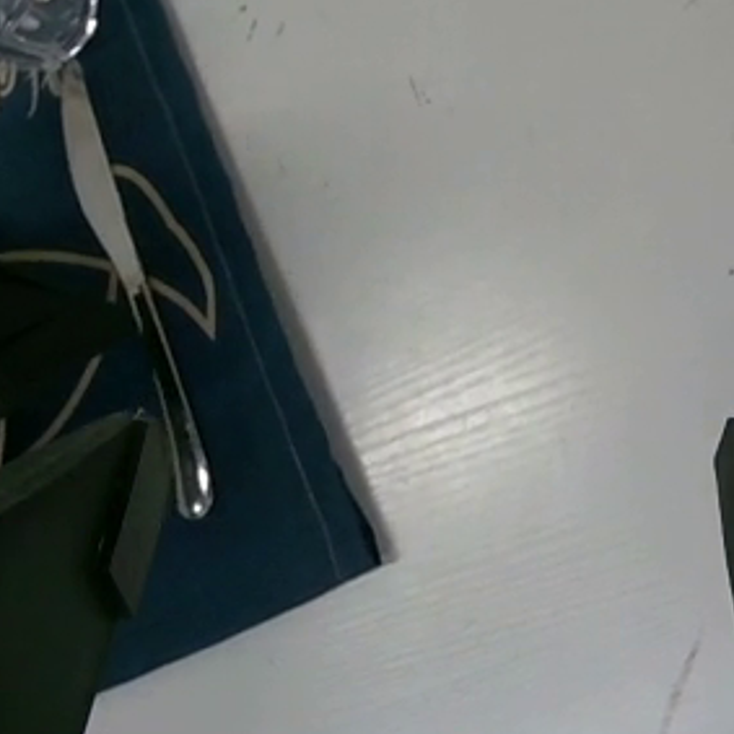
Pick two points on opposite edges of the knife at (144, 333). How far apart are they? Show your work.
True size ≈ 22.3 cm
Opposite edges: (60, 71), (203, 515)
Size in pixels = √((203 − 60)² + (515 − 71)²) = 466 px
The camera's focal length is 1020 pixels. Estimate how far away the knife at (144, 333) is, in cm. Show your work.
Depth = focal length × true size ÷ size in pixels = 1020 × 22.3 ÷ 466 = 48.8 cm
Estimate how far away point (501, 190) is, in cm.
43.1
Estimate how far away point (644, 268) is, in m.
0.415
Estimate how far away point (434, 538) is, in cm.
43.6
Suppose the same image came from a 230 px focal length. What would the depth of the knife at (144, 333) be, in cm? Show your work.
Depth = focal length × true size ÷ size in pixels = 230 × 22.3 ÷ 466 = 11.0 cm
